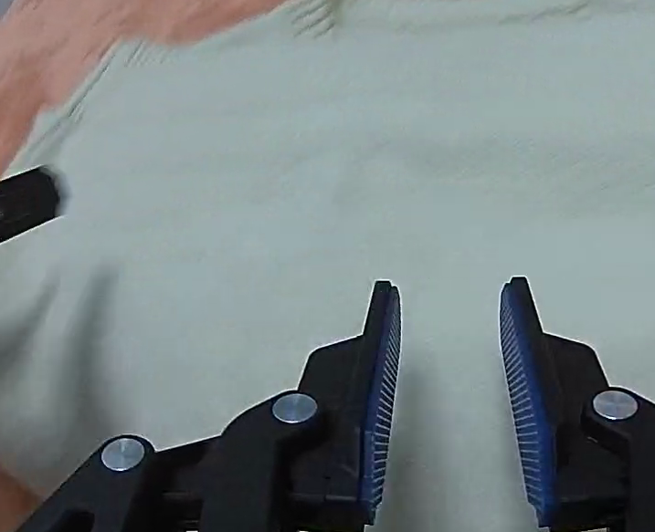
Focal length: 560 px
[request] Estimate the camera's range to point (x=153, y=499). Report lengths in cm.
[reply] 7.5 cm
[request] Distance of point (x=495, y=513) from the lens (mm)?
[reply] 149 mm
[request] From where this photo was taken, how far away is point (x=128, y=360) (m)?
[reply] 0.236 m
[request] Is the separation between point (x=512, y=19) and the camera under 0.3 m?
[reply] yep
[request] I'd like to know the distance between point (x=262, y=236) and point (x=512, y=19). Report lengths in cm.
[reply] 15.0 cm
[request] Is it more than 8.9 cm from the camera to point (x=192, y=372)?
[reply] yep
